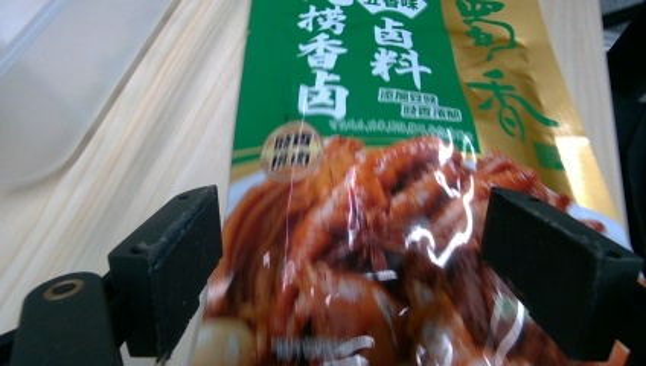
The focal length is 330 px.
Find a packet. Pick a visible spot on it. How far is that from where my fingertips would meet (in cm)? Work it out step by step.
Where the fingertips would meet: pixel (351, 205), depth ~ 11.4 cm
Packet: pixel (407, 110), depth ~ 14.3 cm
Ahead = object depth - fingertip depth = 14.3 - 11.4 = 2.9 cm
Right of the fingertips ~ 2.7 cm
Down from the fingertips ~ -3.9 cm
Straight-line distance = sqrt(ahead**2 + right**2 + down**2) = sqrt(2.9**2 + 2.7**2 + (-3.9)**2) = 5.6 cm
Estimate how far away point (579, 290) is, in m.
0.07
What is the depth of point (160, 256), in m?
0.06
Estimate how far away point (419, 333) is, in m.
0.11
